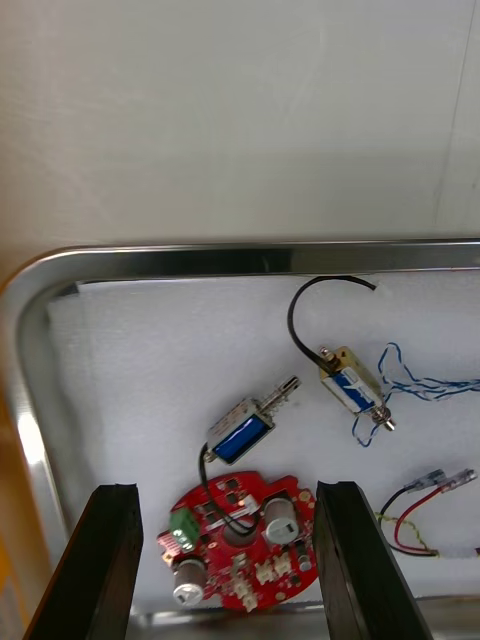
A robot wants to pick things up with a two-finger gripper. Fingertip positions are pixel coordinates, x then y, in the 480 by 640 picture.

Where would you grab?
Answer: [[215, 400], [270, 442]]

